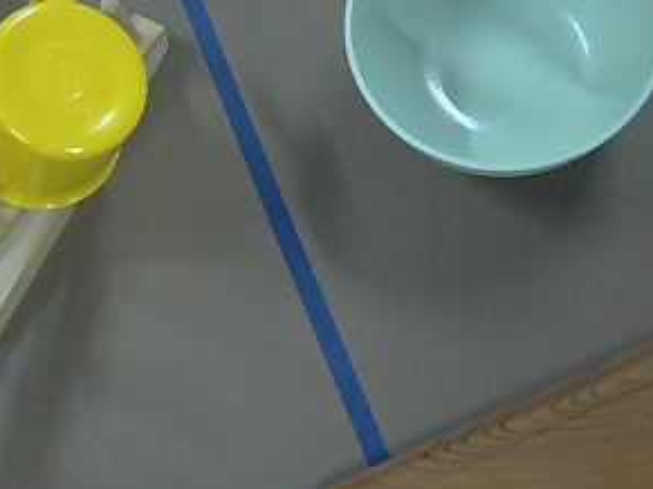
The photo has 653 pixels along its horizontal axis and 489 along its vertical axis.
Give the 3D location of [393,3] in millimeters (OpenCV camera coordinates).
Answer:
(31, -110, 470)

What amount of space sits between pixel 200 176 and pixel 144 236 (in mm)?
39

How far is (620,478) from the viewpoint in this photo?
0.425m

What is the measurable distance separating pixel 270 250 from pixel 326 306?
37mm

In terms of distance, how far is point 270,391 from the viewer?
463mm

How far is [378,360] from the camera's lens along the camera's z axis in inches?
18.16

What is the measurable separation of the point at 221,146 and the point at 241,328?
89 mm

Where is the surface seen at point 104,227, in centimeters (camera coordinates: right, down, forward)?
(-10.5, -0.8, 49.1)

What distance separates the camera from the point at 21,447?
469 millimetres

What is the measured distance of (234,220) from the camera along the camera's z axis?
1.593 feet

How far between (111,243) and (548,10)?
232mm

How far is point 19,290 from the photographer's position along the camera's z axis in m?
0.476

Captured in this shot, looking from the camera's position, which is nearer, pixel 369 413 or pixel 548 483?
pixel 548 483

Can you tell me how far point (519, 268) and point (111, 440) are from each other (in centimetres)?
19.5

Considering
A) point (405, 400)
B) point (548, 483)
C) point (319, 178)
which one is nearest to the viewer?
point (548, 483)

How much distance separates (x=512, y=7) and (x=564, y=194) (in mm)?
92

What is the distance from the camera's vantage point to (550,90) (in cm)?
47.8

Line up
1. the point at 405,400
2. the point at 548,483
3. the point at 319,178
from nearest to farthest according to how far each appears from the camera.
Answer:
1. the point at 548,483
2. the point at 405,400
3. the point at 319,178

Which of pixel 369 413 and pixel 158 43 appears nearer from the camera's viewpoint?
pixel 369 413

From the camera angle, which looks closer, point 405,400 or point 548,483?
point 548,483

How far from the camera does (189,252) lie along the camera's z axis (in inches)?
19.06

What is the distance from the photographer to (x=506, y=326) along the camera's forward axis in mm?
458

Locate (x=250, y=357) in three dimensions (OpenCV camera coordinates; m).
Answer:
(-0.034, 0.050, 0.468)
